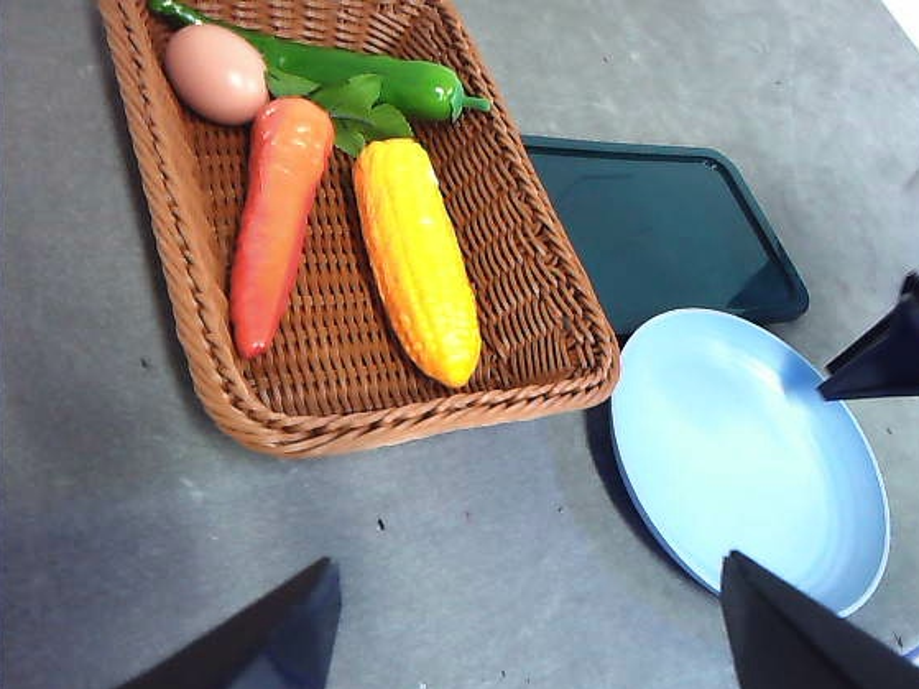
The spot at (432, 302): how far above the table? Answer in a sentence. It's 5.4 cm up.
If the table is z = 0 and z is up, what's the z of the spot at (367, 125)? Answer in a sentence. Its height is 3.4 cm.
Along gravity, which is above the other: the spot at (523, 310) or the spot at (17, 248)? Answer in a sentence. It's the spot at (523, 310).
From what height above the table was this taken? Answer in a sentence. It's 32.0 cm up.
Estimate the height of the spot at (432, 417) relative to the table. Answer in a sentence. It's 6.3 cm up.
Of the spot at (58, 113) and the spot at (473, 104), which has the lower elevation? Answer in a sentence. It's the spot at (58, 113).
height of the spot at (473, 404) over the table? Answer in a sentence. Its height is 6.3 cm.
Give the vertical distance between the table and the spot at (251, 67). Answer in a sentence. It's 5.1 cm up.
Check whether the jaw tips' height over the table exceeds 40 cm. no
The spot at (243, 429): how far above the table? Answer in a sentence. Its height is 6.3 cm.
